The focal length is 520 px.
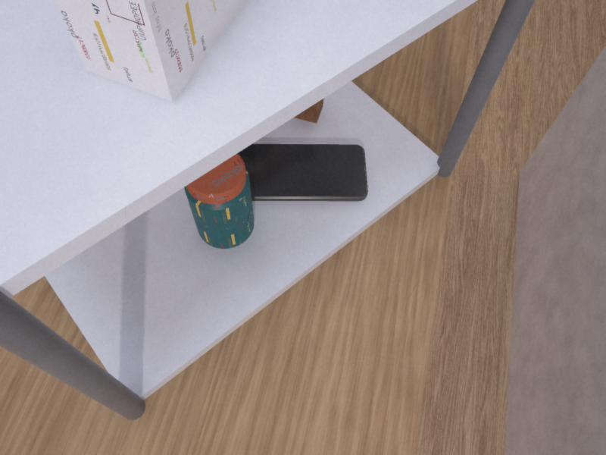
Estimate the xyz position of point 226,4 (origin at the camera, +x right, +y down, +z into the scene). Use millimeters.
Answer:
(-46, -133, 311)

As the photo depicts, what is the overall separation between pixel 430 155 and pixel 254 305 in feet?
0.89

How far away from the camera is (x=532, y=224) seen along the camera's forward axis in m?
1.33

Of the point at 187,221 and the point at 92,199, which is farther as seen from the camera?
the point at 187,221

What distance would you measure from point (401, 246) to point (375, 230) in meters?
0.03

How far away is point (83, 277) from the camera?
0.53m

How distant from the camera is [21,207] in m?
0.26

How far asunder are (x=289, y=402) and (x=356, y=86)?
389mm

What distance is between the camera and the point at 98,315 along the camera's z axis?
51.1 centimetres

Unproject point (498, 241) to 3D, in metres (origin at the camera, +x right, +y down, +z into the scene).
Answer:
(0.538, 0.038, 1.439)

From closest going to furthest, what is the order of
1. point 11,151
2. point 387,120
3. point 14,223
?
point 14,223 < point 11,151 < point 387,120

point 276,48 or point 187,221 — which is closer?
point 276,48

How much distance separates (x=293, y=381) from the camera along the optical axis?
49.8 cm

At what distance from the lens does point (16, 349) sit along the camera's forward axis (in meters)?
0.27

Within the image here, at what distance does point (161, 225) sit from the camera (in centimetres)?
55.9

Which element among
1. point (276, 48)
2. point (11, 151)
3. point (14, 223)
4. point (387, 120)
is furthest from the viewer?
point (387, 120)

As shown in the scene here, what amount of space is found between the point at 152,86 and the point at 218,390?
1.011 ft

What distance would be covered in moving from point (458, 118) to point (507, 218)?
3.395 ft

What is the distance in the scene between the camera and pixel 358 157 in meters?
0.60

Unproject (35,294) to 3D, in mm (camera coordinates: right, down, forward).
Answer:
(-272, 68, 533)

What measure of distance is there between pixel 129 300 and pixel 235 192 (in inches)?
6.37

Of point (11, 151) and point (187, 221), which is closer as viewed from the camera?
point (11, 151)

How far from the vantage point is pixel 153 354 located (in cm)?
49.4
